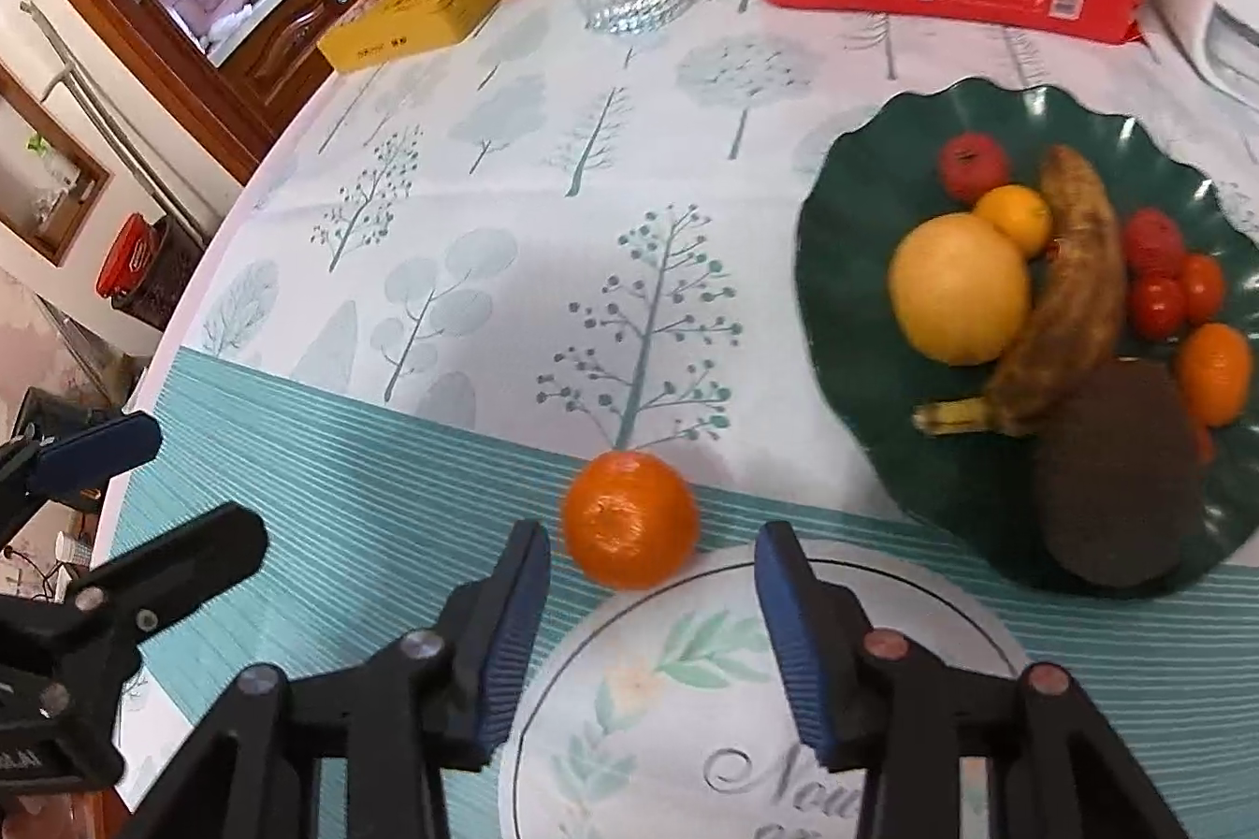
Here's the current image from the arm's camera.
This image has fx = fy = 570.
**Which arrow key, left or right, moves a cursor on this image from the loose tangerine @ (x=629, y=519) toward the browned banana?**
right

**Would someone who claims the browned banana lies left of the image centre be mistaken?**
yes

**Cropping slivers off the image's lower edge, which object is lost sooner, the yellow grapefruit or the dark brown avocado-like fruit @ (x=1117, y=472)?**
the dark brown avocado-like fruit

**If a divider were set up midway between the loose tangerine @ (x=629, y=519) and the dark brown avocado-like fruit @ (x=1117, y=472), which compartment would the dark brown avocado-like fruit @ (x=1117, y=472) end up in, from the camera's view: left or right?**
right

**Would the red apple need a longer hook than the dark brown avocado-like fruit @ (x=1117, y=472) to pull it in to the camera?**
yes

